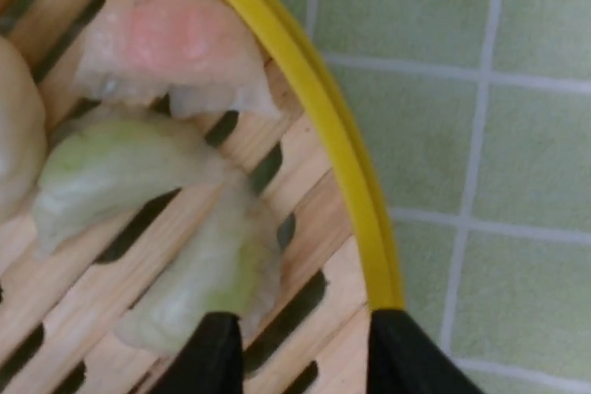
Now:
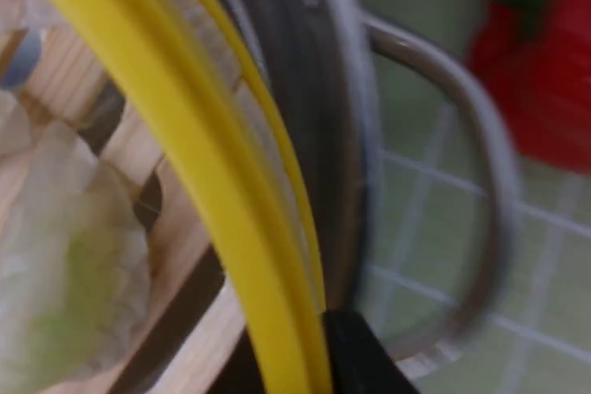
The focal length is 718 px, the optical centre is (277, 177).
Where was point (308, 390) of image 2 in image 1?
moved
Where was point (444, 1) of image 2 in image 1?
out of view
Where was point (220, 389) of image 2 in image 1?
on the gripper
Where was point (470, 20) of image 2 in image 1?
out of view
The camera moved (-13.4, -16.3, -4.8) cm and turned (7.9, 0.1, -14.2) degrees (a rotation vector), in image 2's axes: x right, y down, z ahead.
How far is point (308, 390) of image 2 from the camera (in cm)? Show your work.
Match in image 1: it moved, so can't triangulate
Estimated depth ≈ 7.8 cm
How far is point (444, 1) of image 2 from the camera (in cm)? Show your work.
Match in image 1: out of view, so can't triangulate
Estimated depth ≈ 25.6 cm
